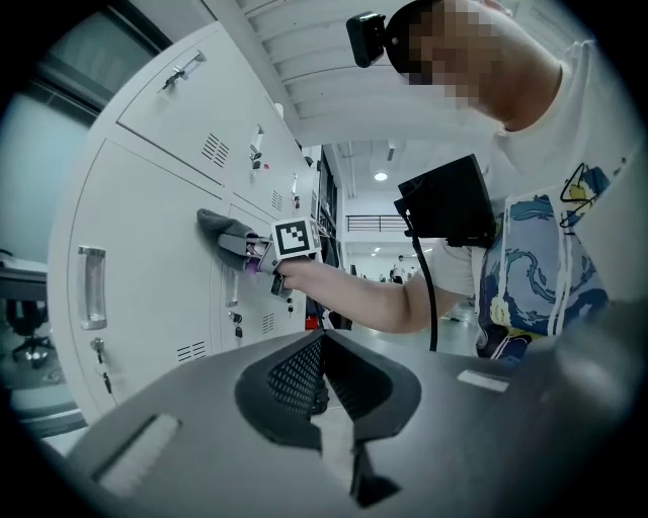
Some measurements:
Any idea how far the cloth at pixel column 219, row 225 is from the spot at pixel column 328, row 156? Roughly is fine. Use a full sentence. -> The Euclidean distance from the cloth at pixel column 219, row 225 to the spot at pixel column 328, row 156 measures 190 inches.
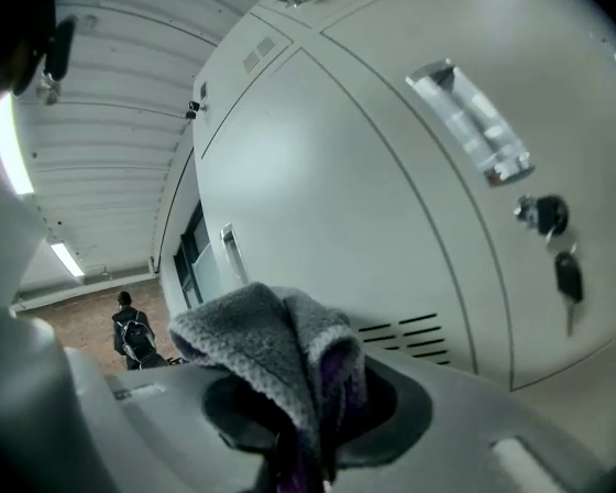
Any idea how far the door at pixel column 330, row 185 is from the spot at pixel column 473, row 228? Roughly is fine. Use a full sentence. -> The Euclidean distance from the door at pixel column 330, row 185 to the spot at pixel column 473, row 228 measures 4 inches.
